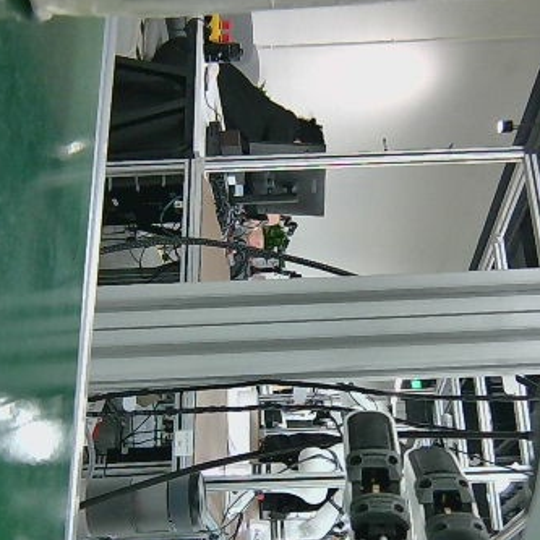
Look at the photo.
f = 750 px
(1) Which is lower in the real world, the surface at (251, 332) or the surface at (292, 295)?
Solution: the surface at (251, 332)
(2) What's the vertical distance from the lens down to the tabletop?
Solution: 8.5cm
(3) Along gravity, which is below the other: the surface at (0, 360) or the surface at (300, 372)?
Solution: the surface at (0, 360)
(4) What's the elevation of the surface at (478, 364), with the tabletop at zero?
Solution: 18.9cm
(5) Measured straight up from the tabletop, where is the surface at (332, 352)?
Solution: 10.5cm
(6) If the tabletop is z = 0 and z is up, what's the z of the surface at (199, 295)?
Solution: 2.7cm
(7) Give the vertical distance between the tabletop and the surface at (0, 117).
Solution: 0.0cm
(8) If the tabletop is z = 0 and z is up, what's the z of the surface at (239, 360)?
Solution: 5.1cm
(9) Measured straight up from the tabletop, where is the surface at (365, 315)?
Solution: 12.5cm
